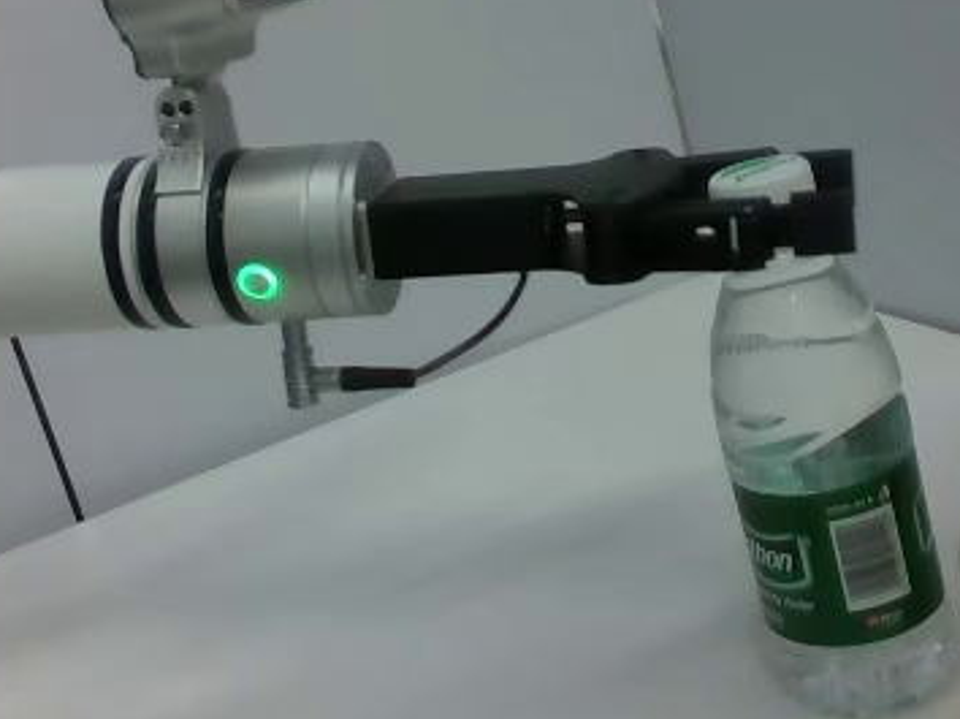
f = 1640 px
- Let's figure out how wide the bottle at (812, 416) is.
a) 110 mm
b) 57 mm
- b) 57 mm
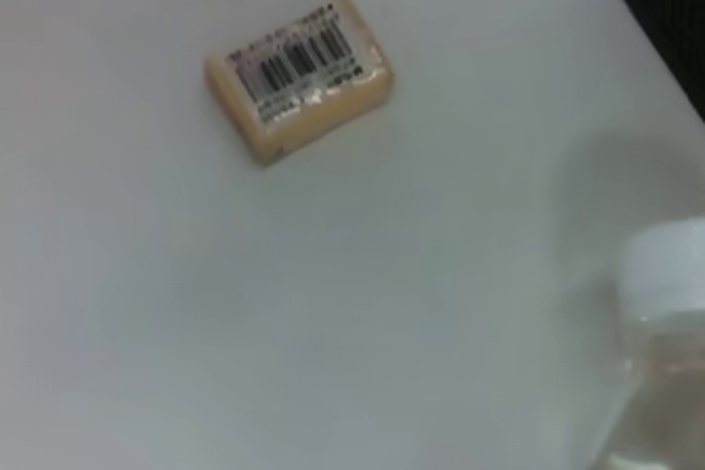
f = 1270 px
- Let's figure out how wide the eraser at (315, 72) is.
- 22 mm
